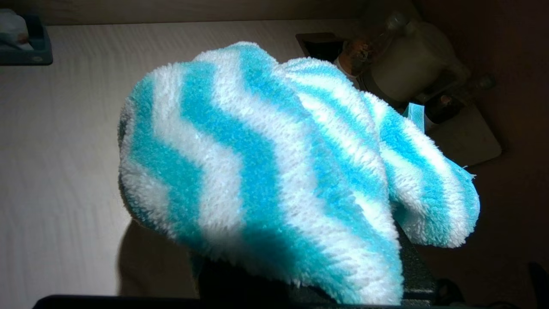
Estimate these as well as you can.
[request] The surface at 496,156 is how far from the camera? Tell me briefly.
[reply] 63.9 cm.
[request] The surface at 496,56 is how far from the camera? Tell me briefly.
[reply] 59.9 cm.
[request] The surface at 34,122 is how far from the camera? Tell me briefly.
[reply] 41.5 cm.
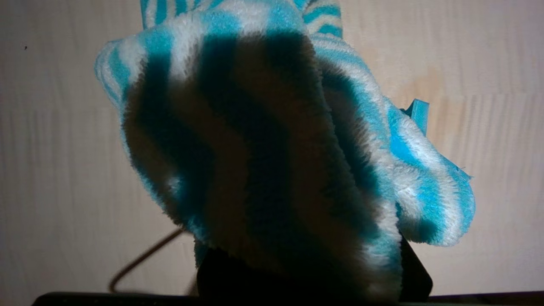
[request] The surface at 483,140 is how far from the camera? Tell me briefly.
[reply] 28.2 cm.
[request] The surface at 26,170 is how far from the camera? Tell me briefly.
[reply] 24.6 cm.
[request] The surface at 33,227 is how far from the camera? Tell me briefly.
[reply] 25.3 cm.
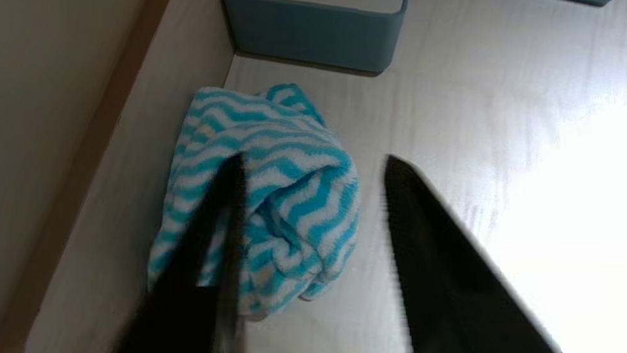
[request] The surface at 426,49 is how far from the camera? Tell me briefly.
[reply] 44.1 cm.
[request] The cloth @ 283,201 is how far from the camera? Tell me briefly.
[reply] 25.8 cm.
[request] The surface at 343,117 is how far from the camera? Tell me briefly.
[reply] 41.2 cm.
